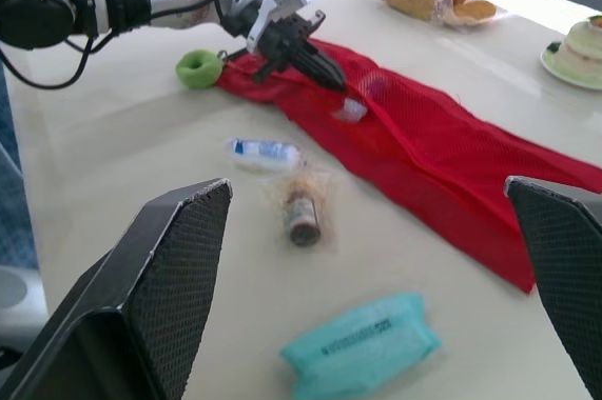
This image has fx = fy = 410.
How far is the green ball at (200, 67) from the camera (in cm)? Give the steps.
Physical span ≈ 5.6 cm
Edges: (184, 84), (214, 54)
Span in the image = √((214 − 184)² + (84 − 54)²) = 42 px
Depth = focal length × physical span / span in the image = 410 × 5.6 / 42 = 54.7 cm
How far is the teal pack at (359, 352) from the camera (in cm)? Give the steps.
Physical span ≈ 9.0 cm
Edges: (297, 380), (425, 323)
Span in the image = √((425 − 297)² + (380 − 323)²) = 140 px
Depth = focal length × physical span / span in the image = 410 × 9.0 / 140 = 26.4 cm
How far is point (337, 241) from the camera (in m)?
0.350
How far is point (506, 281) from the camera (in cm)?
32.4
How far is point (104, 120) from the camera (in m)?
0.462
